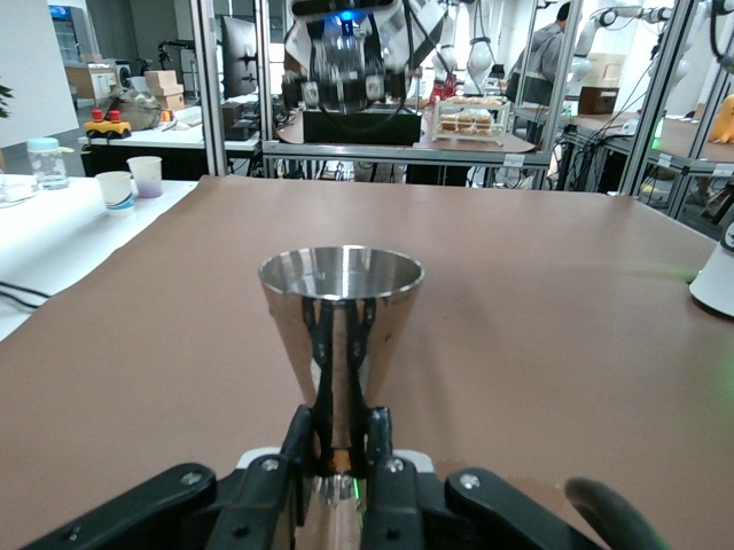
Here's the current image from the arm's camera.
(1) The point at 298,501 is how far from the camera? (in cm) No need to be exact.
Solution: 13
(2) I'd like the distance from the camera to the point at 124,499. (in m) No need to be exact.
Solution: 0.10
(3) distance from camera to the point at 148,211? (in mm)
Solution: 974
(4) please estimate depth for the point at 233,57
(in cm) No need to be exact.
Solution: 197
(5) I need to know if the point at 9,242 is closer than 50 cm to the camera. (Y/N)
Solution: N.
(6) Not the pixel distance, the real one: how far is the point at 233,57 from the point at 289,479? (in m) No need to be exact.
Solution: 2.21
